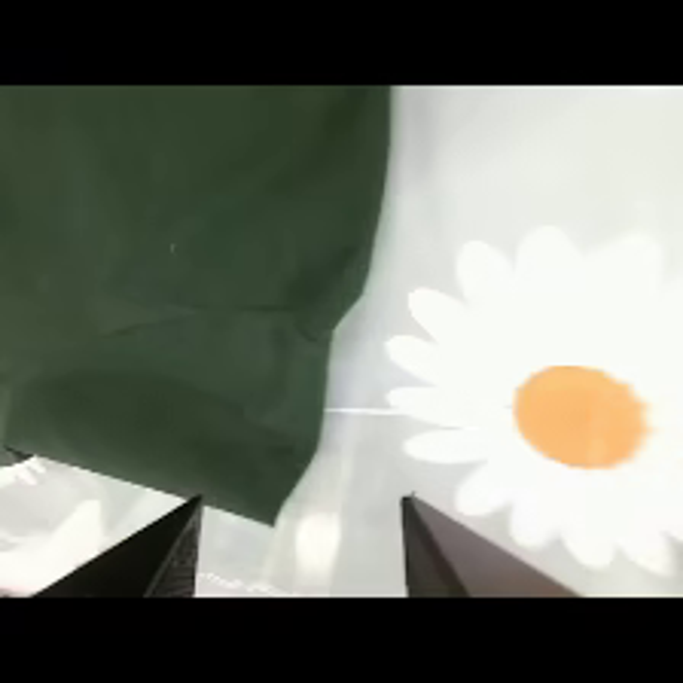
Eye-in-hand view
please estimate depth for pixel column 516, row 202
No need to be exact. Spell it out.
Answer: Twenty centimetres.
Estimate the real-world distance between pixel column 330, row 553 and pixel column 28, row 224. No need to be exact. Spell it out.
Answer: Twenty centimetres.
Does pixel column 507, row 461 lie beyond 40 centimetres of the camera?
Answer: No.
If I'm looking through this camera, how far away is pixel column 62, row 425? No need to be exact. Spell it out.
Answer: Thirty-two centimetres.
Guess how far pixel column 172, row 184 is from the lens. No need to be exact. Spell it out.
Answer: Twenty-four centimetres.
